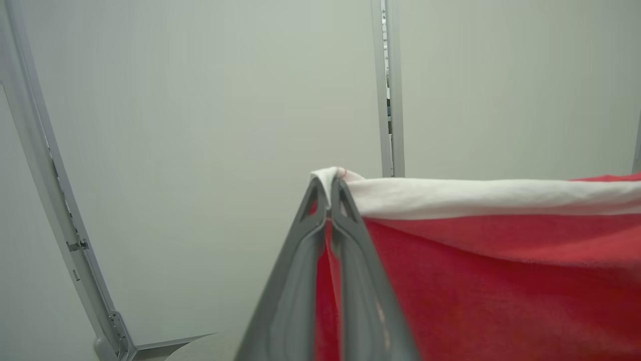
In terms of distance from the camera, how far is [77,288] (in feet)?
2.056

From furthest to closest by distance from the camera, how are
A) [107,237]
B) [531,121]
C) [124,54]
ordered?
[531,121] → [107,237] → [124,54]

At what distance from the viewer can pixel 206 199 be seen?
2.521 ft

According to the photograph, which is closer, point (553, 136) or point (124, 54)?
point (124, 54)

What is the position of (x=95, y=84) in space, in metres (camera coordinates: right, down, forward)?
(-0.635, -0.252, 0.665)

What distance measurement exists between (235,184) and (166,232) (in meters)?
0.273

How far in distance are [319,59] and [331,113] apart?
0.538 ft

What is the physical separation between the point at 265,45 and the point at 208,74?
0.610ft

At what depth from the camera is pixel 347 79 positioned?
0.752 m

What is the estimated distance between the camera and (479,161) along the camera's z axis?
2.765 ft

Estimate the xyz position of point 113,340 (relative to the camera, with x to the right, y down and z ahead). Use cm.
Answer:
(-65.8, 53.7, 74.1)

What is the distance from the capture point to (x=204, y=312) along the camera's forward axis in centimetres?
84.6

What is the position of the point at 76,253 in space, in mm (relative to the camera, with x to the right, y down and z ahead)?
(-706, 233, 676)

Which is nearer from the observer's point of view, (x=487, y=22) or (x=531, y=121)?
(x=487, y=22)

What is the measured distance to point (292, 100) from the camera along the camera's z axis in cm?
74.4

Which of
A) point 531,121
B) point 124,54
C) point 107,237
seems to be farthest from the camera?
point 531,121

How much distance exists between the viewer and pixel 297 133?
2.507ft

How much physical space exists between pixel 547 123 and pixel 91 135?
4.895ft

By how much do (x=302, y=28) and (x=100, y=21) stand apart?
0.560m

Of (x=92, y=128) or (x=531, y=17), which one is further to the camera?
(x=531, y=17)

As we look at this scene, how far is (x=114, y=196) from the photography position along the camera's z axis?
0.729 meters

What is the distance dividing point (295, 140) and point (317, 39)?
1.007ft

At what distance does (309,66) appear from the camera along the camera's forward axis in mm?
732
